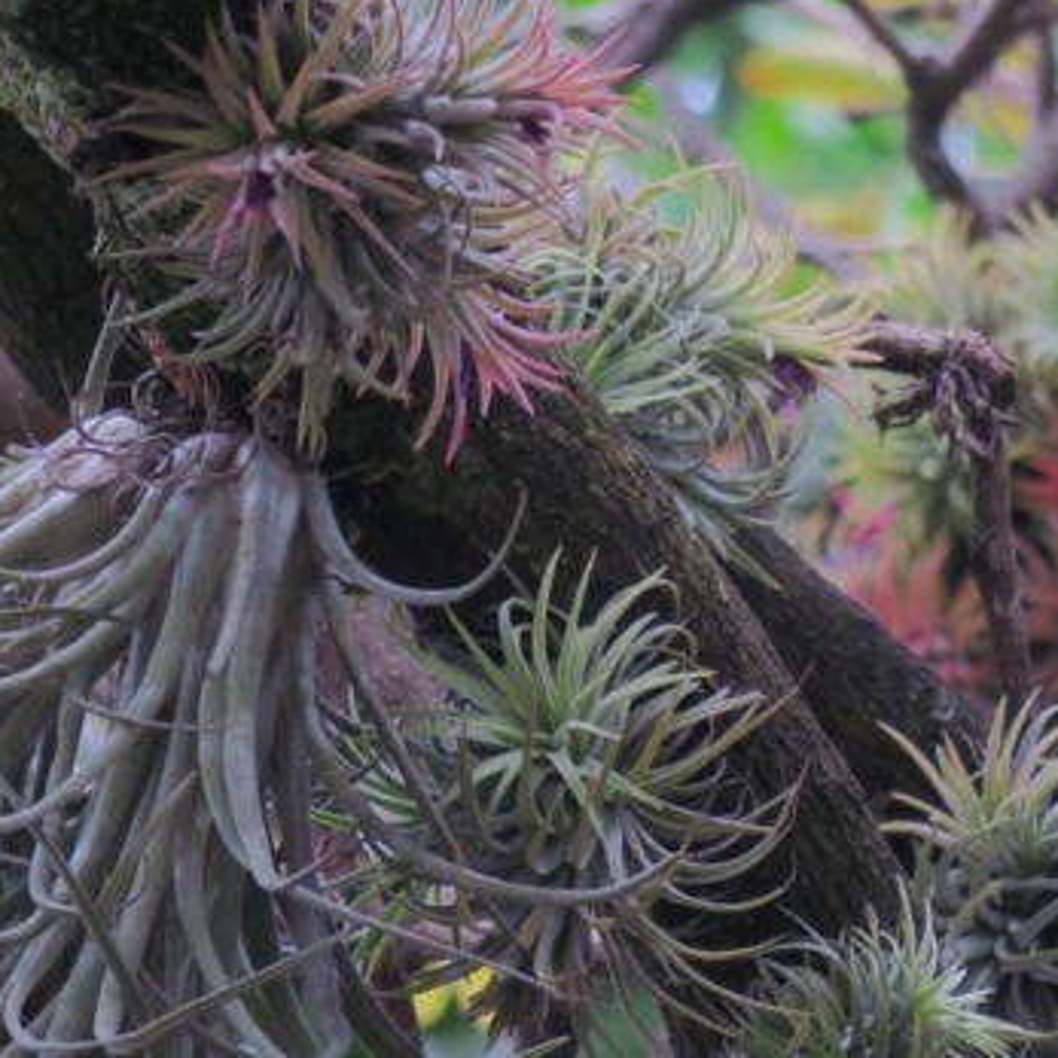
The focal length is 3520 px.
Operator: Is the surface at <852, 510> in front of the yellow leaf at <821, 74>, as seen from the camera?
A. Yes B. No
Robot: A. Yes
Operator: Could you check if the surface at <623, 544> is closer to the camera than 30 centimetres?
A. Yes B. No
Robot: B. No
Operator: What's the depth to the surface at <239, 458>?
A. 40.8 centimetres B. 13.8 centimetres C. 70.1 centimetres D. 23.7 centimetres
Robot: C. 70.1 centimetres
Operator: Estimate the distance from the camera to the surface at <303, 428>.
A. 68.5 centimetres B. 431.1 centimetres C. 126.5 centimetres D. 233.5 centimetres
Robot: A. 68.5 centimetres
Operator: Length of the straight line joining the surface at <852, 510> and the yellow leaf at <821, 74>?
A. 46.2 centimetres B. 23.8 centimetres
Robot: A. 46.2 centimetres
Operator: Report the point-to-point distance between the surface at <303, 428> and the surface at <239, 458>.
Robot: 2.2 centimetres.
